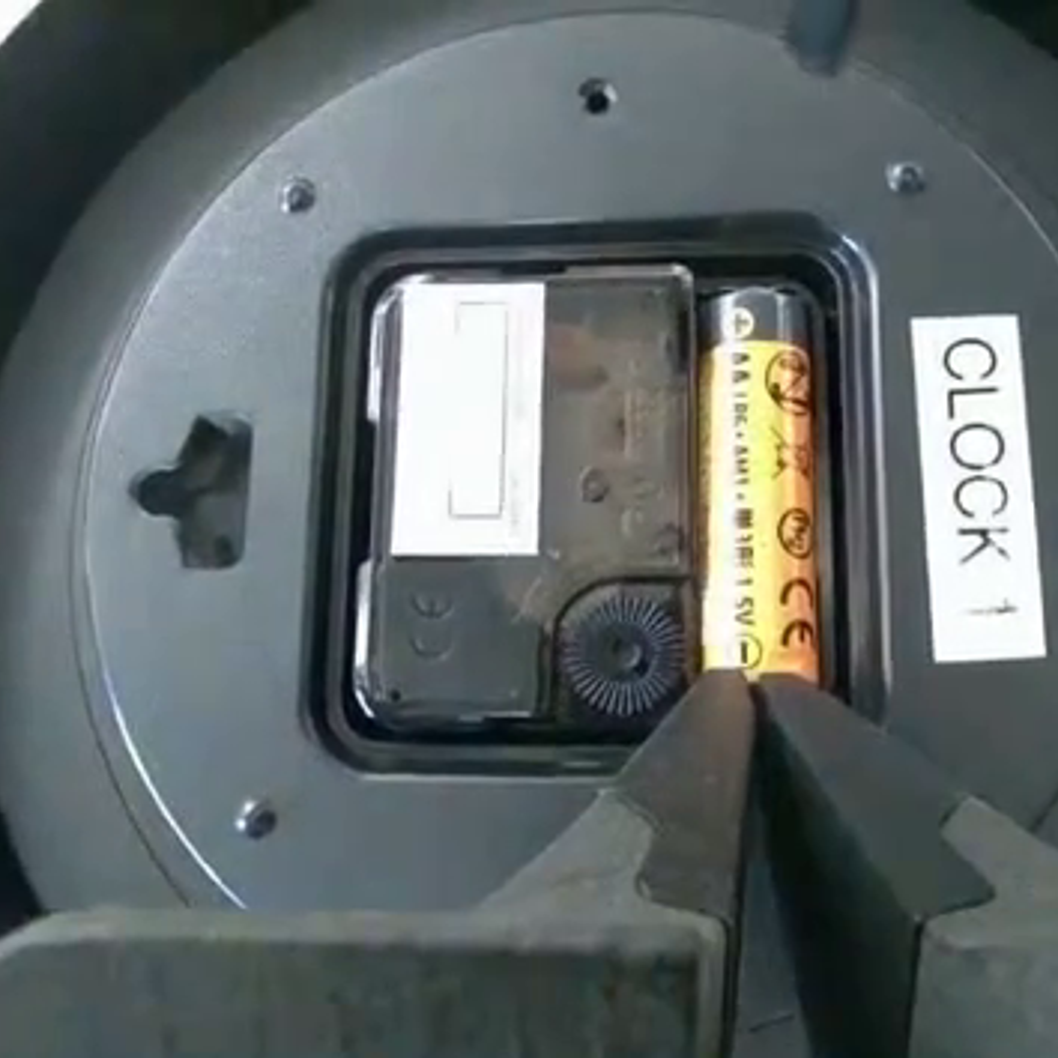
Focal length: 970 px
<question>Copying the photo's arrangement of the battery @ (769, 554) and the clock onto a shelf, which side would the clock occupy, left or right?</question>
<answer>left</answer>
<question>To widen the gap between the rectangular movement housing and the battery @ (769, 554) by nudging only the battery @ (769, 554), which side of the battery @ (769, 554) do you touch, left or right, in the camera's view?</question>
<answer>left</answer>
<question>Using the usual image convention with the origin at the top-left corner, which has a smaller row index: the grooved black knob or the rectangular movement housing?</question>
<answer>the rectangular movement housing</answer>
